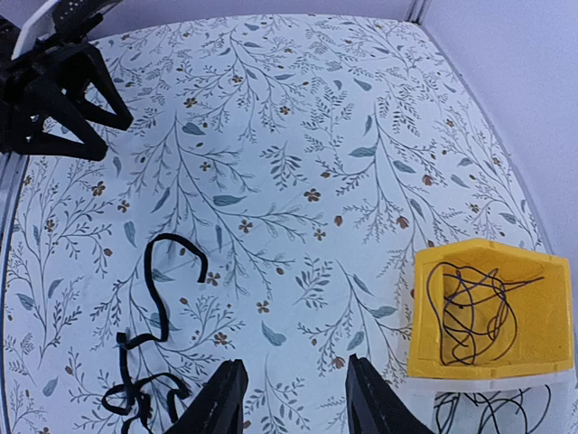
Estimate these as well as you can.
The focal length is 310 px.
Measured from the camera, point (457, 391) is 0.193 metres away.
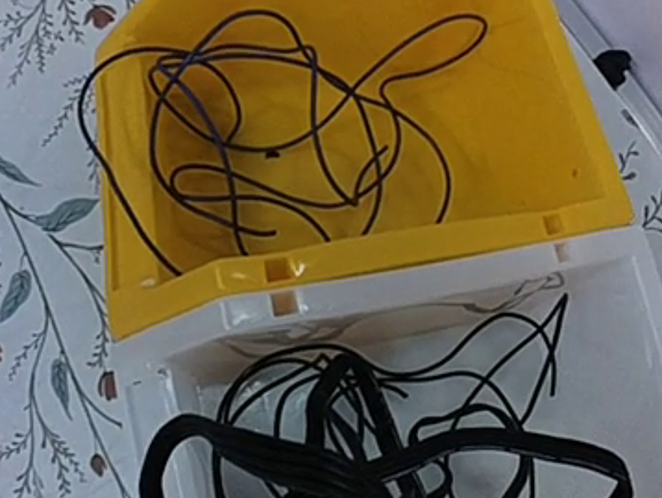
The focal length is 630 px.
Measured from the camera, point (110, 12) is 0.283 metres away.
